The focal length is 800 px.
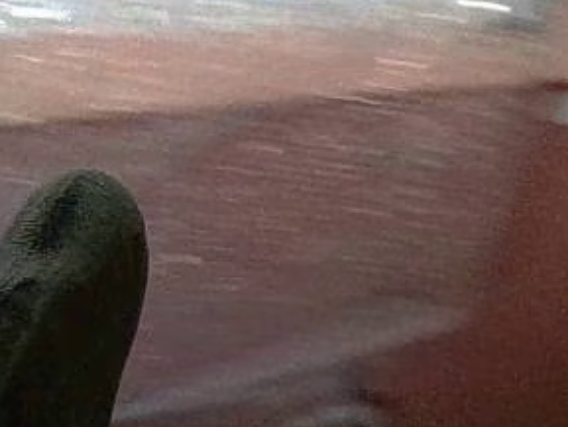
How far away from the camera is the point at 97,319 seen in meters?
0.086

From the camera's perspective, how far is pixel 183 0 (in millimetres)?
312

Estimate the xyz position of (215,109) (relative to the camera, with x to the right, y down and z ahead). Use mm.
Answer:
(-30, -46, 356)

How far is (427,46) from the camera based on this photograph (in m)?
0.356

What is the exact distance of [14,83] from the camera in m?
0.321

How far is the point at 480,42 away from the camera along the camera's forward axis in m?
0.364

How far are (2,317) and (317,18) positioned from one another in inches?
10.96

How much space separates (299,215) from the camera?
0.428 metres

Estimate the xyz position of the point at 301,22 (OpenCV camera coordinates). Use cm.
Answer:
(0.8, -8.0, 33.1)

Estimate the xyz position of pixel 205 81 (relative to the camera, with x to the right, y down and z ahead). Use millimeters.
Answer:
(-33, -56, 342)

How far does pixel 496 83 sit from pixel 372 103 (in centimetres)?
6.8

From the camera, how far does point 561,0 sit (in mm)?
366

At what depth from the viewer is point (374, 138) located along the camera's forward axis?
1.312 feet

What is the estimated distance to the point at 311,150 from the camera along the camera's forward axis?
0.394 metres
